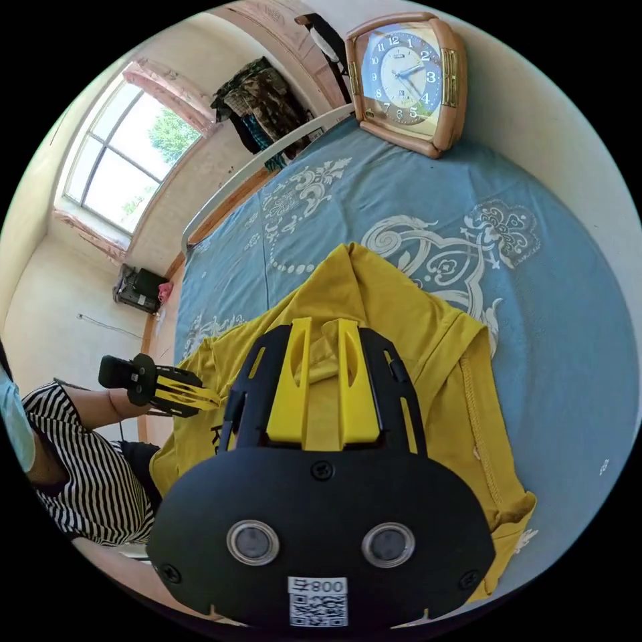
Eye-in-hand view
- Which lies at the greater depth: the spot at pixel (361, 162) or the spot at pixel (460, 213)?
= spot at pixel (361, 162)
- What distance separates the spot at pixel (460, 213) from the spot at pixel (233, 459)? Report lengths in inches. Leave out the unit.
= 13.1
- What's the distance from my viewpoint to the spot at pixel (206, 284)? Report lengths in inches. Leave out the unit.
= 18.9
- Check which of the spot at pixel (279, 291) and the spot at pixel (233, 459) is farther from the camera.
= spot at pixel (279, 291)
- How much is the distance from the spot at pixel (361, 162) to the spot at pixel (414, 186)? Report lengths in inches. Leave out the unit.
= 6.7
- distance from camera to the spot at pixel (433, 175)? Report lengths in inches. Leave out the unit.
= 8.9
